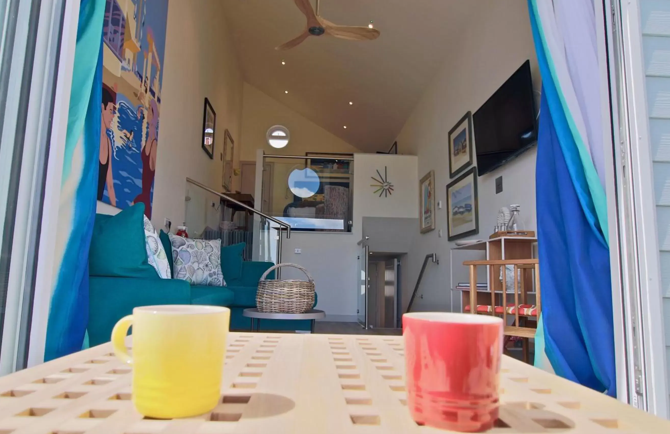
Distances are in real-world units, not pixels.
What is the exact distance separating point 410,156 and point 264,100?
417 centimetres

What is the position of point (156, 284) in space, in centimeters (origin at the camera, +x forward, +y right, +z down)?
(216, -88, 33)

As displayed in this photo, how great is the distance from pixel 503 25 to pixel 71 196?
3646mm

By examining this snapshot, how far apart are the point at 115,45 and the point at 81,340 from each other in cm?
200

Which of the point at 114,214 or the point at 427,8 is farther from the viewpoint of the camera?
the point at 427,8

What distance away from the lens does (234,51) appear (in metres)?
7.62

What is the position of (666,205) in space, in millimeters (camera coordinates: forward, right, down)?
(1356, 973, -35)

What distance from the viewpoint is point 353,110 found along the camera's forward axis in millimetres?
8129

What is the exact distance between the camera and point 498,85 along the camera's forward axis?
3.95 m

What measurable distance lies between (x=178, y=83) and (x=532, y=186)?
3.29 metres

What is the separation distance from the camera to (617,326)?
1.35m

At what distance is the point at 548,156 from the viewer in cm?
202

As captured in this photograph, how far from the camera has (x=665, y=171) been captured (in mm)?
1359

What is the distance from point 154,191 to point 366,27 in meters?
2.59

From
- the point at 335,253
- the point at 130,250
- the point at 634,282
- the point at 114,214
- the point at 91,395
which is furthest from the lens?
the point at 335,253

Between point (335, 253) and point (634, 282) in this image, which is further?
point (335, 253)

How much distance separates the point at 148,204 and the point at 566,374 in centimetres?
306

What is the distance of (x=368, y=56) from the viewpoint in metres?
6.17

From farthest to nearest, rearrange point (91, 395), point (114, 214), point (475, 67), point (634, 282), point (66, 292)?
point (475, 67)
point (114, 214)
point (66, 292)
point (634, 282)
point (91, 395)

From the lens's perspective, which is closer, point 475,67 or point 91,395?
point 91,395

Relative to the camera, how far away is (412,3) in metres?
4.80

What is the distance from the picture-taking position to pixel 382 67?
20.6 feet

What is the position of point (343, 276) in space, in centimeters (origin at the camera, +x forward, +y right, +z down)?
(666, 11, 88)
